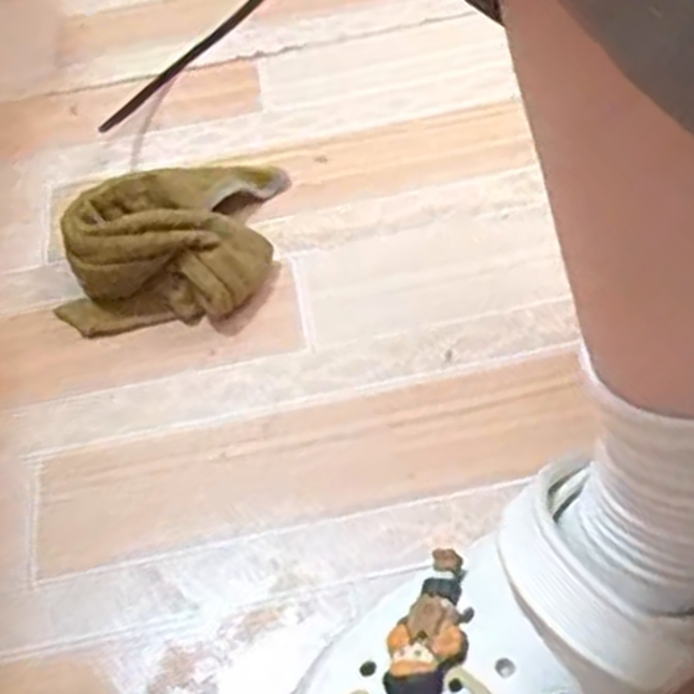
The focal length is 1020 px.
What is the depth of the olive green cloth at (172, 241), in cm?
56.6
